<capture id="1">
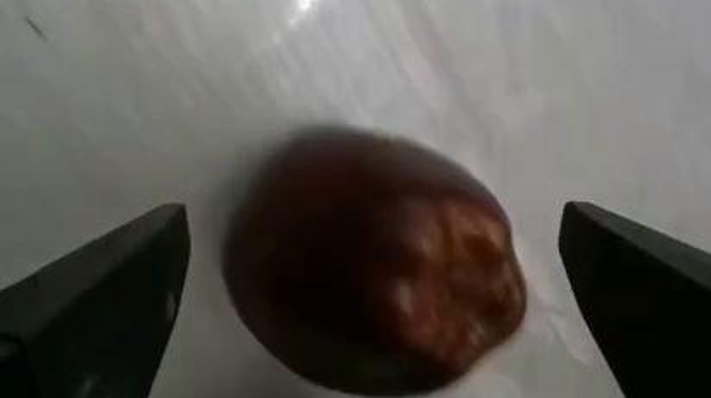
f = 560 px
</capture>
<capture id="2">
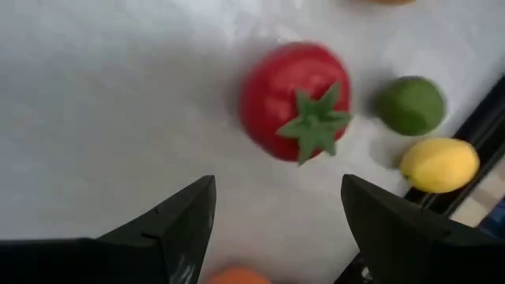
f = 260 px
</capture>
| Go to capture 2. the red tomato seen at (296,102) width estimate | 0.066 metres |
